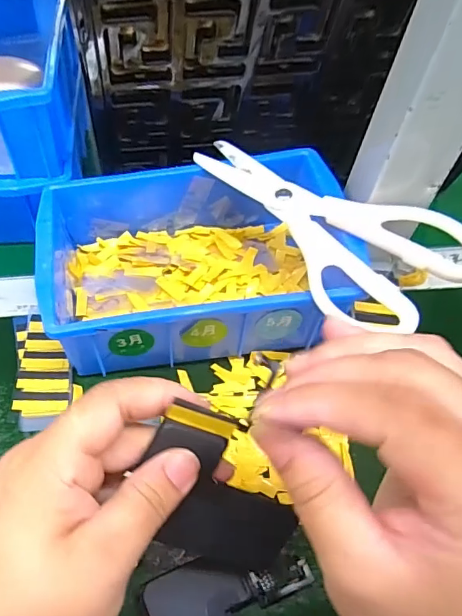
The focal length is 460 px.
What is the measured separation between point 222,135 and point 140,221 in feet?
0.28

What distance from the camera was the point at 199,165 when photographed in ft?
1.14

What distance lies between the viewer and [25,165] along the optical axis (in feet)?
1.09

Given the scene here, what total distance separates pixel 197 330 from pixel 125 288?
0.07 m

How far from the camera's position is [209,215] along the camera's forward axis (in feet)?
1.27

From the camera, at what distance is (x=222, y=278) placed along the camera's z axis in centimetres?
34.8

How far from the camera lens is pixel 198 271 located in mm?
346

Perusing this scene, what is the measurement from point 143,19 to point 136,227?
13.0 centimetres

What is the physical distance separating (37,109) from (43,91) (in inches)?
0.57

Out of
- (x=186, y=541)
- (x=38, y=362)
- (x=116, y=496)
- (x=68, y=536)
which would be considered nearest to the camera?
(x=68, y=536)

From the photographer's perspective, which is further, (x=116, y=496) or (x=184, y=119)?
(x=184, y=119)

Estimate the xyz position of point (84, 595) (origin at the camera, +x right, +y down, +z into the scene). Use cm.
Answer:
(-4.4, 8.8, 12.1)

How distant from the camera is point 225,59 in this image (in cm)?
31.9

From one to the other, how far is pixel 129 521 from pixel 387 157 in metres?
0.25

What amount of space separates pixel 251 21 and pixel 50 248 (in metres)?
0.17

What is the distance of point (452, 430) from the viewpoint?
0.12 meters

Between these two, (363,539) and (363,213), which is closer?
(363,539)

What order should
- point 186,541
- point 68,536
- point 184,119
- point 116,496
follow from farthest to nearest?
1. point 184,119
2. point 186,541
3. point 116,496
4. point 68,536

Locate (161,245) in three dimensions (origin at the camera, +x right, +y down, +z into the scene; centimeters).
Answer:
(-5.5, -4.5, 36.3)

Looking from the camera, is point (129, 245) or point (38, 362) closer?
point (38, 362)

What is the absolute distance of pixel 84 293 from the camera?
0.33 m

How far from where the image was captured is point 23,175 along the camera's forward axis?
13.24 inches

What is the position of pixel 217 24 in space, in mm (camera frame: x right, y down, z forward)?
(-12, -155, 301)
